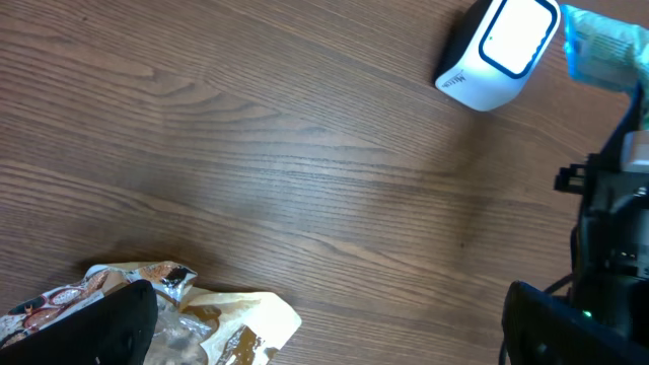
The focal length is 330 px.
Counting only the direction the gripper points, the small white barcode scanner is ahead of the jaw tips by 32.9 cm.
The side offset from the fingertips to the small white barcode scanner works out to 19.5 cm to the right.
